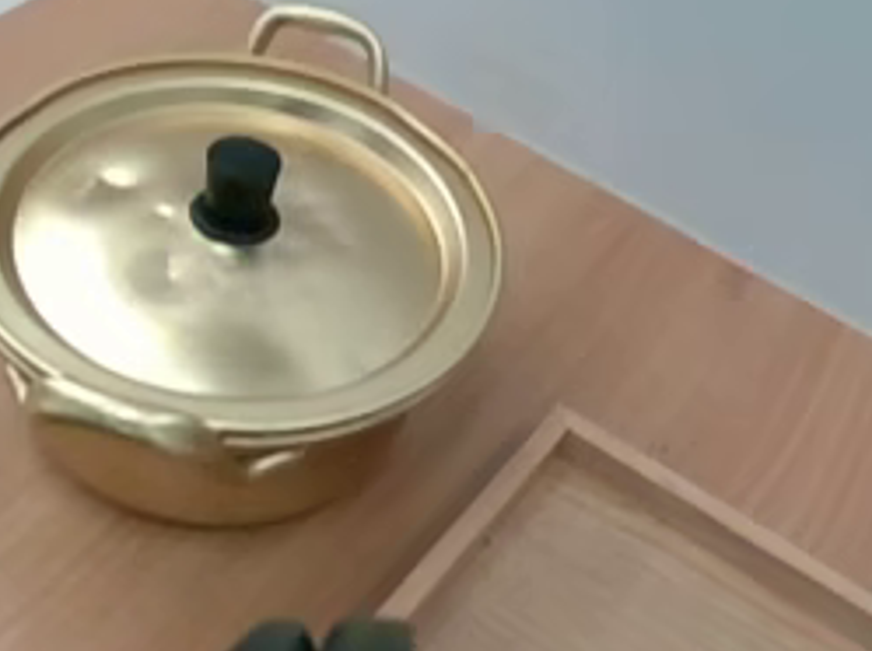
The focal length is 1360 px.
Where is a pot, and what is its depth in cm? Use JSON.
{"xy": [229, 264], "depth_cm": 40.5}
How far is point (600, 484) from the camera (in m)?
0.463
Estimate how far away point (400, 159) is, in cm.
46.4
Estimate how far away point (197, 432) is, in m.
0.345
